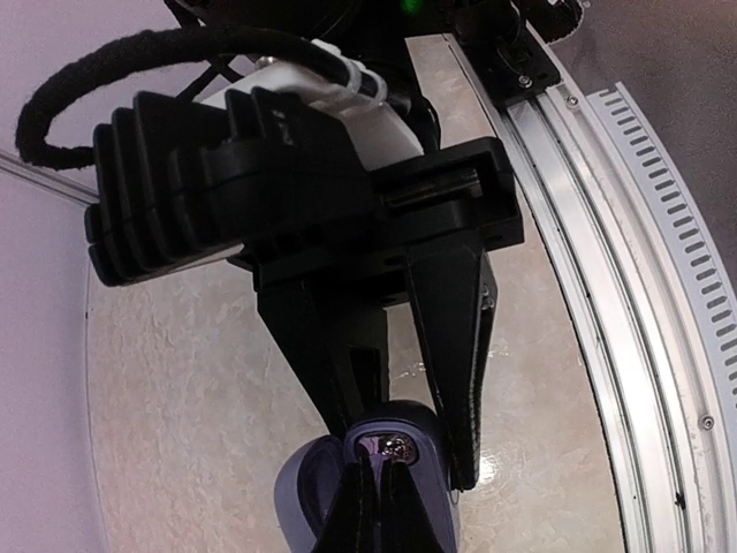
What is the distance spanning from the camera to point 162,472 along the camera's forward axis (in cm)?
42.9

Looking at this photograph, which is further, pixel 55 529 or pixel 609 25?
pixel 55 529

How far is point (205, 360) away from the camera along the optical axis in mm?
429

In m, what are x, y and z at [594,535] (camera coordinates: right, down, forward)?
(0.161, 0.185, 0.220)

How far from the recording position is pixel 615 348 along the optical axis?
24.9cm

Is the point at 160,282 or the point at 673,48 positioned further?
the point at 160,282

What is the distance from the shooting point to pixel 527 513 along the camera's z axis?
9.74 inches

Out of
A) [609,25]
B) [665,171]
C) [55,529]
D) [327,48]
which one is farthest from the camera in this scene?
[55,529]

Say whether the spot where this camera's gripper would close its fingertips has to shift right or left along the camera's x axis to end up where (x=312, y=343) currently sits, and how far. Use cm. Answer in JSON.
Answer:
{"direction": "left", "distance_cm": 1.9}

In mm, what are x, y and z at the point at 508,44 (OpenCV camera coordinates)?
(129, -217, 321)

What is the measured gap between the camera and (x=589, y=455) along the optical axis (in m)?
0.239

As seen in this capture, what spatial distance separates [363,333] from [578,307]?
0.198 metres

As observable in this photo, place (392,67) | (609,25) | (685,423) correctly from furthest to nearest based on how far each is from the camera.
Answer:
(609,25), (685,423), (392,67)

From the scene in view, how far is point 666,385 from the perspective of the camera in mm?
224

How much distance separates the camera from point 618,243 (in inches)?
10.35

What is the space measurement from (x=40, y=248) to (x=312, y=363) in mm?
760

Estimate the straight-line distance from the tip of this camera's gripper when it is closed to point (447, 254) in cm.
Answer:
6.2

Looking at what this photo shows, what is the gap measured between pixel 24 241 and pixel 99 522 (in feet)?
1.696

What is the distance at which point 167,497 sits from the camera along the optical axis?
0.417 meters

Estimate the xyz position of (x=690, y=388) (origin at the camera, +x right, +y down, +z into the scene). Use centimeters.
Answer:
(22.3, 7.7, 21.4)

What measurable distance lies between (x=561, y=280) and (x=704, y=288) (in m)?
0.113

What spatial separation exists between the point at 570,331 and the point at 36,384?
0.754 meters

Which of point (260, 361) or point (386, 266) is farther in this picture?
point (260, 361)

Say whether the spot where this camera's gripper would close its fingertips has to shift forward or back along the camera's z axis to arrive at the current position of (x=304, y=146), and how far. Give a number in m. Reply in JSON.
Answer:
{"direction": "back", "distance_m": 0.035}

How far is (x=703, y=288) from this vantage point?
0.735ft

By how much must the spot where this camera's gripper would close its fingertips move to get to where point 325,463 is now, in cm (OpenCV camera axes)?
(-1.3, -0.1, 0.7)

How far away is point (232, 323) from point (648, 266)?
397 millimetres
